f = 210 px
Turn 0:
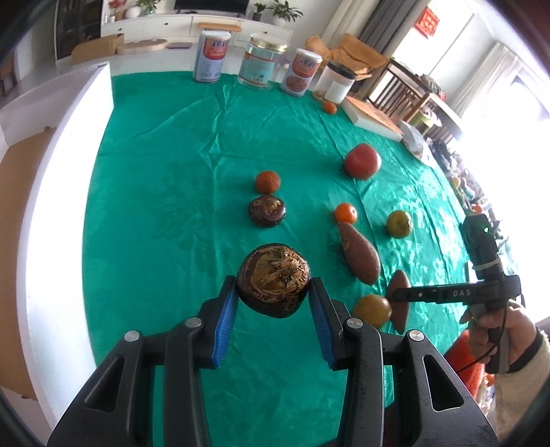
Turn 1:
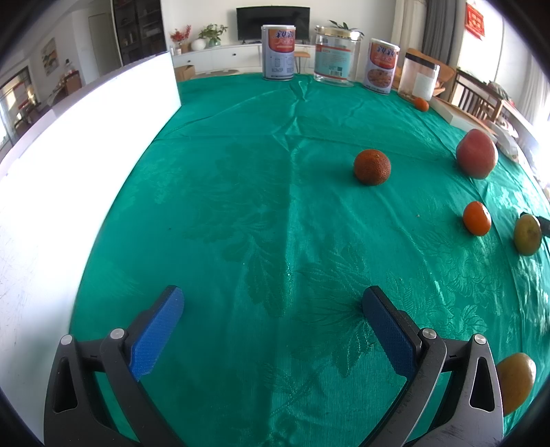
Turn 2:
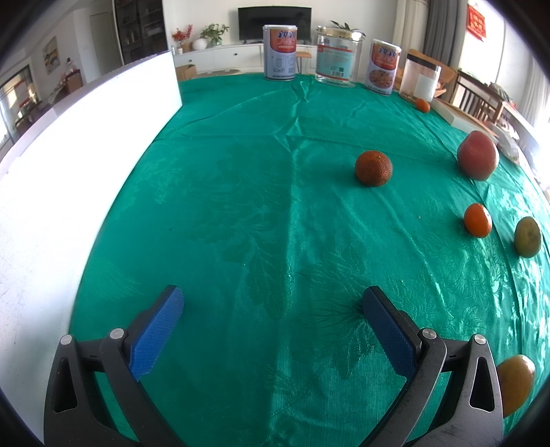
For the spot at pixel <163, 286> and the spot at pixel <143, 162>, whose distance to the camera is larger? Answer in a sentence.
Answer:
The more distant is the spot at pixel <143, 162>.
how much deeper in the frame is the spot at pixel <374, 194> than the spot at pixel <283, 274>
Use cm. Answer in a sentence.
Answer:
The gap is 3.7 cm.
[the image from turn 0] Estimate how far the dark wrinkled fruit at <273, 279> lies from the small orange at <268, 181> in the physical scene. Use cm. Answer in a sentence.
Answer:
It comes to 16.7 cm.
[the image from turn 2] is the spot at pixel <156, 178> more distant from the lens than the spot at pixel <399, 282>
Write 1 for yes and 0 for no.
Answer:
1
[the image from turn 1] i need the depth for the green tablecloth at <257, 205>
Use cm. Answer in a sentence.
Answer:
It's 14.7 cm away.
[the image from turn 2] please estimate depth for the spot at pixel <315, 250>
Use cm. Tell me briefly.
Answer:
Estimated at 12.6 cm.
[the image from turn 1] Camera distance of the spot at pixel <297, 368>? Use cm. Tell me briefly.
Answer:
Somewhere near 8.7 cm.
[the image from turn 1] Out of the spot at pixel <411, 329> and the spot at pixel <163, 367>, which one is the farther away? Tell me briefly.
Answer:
Farther: the spot at pixel <163, 367>
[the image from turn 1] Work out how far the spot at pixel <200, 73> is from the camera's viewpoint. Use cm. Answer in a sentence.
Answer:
It's roughly 201.0 cm from the lens.
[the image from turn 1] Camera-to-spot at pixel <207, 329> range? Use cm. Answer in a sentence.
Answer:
It's roughly 9.8 cm from the lens.
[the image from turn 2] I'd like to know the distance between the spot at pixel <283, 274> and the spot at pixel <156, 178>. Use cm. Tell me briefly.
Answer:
Best guess: 14.1 cm.
